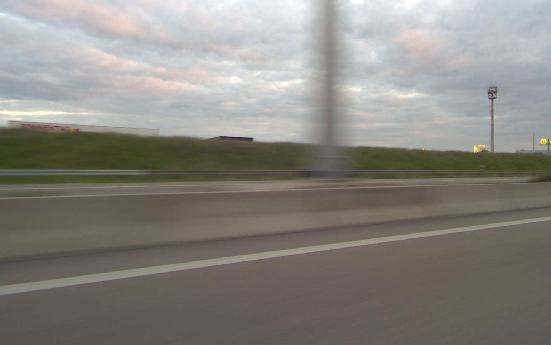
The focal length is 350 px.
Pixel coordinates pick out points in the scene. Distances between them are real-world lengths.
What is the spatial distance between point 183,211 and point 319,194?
111 inches

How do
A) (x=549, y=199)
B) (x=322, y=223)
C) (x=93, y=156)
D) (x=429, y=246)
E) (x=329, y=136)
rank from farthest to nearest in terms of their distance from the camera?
(x=93, y=156)
(x=549, y=199)
(x=329, y=136)
(x=322, y=223)
(x=429, y=246)

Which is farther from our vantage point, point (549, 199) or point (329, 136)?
point (549, 199)

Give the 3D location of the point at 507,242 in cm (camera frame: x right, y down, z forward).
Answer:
(452, 131, 671)

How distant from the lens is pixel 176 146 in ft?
98.2

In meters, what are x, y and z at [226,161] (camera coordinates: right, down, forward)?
(-4.20, -0.90, 30.71)

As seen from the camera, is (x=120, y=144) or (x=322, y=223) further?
(x=120, y=144)

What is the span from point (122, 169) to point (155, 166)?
231 cm

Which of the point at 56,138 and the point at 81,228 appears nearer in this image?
the point at 81,228

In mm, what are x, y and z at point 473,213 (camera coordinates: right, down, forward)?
(5532, 1108, 9661)

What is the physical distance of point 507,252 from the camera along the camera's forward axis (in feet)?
19.6

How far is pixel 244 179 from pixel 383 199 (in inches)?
816

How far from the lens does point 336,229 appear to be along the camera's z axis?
24.3ft

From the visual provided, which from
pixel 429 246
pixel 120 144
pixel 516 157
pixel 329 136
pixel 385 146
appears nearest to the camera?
pixel 429 246

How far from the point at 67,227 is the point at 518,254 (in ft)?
23.7

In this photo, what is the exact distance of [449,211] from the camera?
9.27 m

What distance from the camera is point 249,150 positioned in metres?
33.0

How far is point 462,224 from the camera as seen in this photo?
335 inches

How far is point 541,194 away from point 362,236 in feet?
28.8

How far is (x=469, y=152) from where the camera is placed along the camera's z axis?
5168 centimetres

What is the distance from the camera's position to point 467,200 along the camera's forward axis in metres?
9.79

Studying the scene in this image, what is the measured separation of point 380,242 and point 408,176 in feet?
97.5

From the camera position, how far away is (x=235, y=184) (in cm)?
2370
